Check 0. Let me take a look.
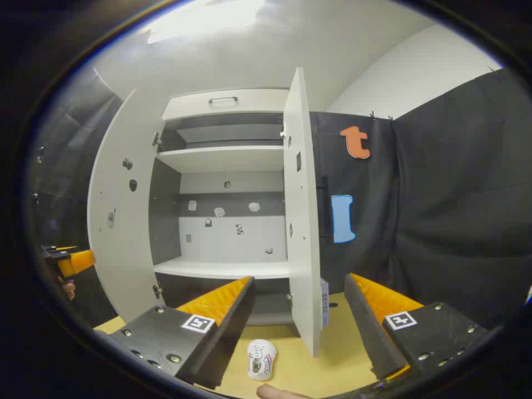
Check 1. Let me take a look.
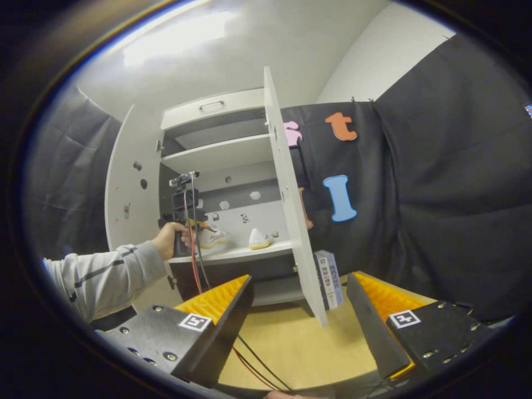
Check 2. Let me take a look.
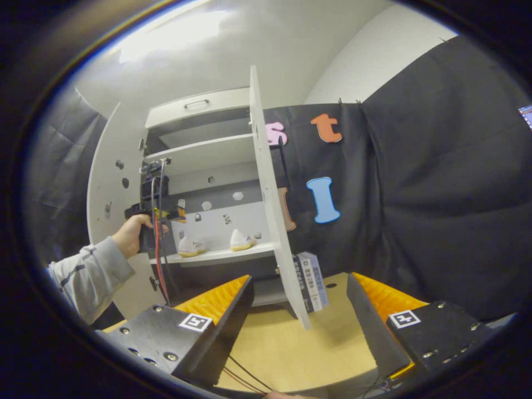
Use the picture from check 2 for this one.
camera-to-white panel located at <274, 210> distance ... 12 in.
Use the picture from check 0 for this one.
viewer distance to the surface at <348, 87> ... 77 in.
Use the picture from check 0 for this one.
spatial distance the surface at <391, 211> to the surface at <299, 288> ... 38 in.
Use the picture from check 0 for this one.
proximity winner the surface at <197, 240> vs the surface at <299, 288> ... The surface at <299, 288>.
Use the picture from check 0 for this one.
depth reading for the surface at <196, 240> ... 31 in.
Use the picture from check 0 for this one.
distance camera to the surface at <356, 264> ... 35 in.
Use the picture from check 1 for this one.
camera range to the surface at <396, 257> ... 36 in.
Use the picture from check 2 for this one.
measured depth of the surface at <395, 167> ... 34 in.
